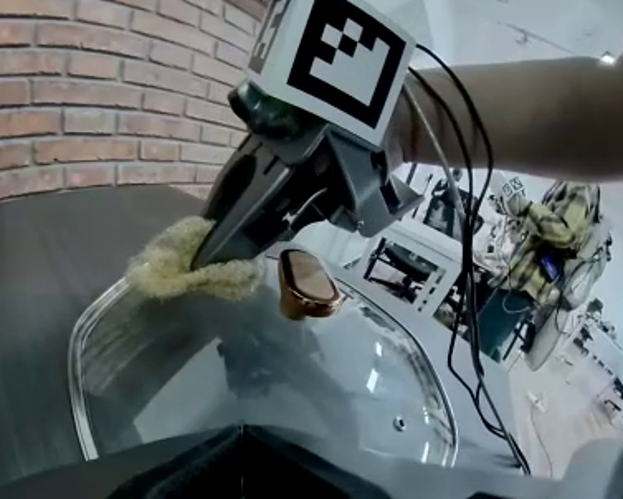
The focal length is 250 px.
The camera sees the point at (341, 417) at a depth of fifteen centimetres.
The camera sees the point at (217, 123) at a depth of sixty-nine centimetres.
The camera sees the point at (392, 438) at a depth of fourteen centimetres.
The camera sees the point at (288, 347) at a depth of nineteen centimetres.
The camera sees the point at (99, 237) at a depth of twenty-five centimetres.
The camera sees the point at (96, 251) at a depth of twenty-two centimetres.
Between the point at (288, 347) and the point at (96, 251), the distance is twenty-four centimetres.
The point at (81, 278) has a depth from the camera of seventeen centimetres.
